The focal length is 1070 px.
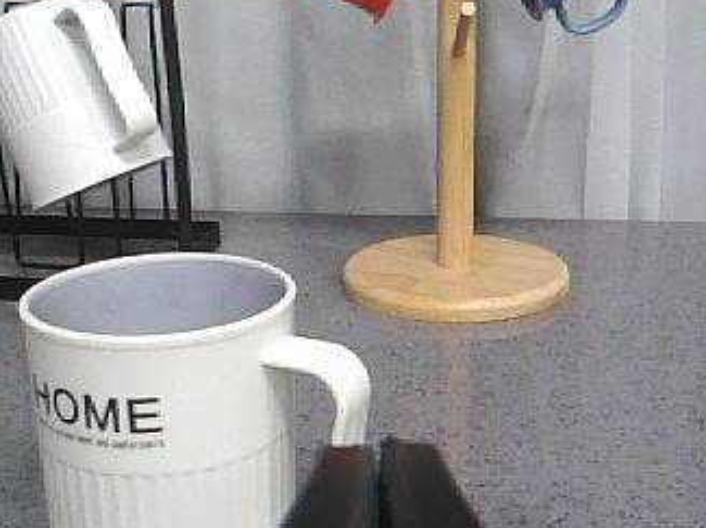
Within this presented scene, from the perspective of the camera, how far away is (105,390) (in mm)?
296

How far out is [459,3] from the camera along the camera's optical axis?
571mm

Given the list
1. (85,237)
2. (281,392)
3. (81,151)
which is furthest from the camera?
(85,237)

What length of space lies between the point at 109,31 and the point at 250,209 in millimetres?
278

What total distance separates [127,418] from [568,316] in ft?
1.100

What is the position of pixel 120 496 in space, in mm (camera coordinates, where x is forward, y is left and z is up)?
(306, 66, -66)

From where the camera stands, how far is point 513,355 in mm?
533

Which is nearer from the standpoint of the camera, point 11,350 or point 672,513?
point 672,513

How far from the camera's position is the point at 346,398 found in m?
0.303

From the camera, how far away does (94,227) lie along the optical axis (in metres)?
0.705

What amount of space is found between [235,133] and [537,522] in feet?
1.635

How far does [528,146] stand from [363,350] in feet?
0.950

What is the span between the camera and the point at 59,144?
0.570 metres

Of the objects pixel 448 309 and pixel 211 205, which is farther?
pixel 211 205

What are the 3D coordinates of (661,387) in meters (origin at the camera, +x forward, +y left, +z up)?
(0.492, -0.142, -0.057)

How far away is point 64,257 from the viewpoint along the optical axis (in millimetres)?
651

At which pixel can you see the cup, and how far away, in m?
[166, 431], 0.300 m

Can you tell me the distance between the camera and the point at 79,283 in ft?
1.155
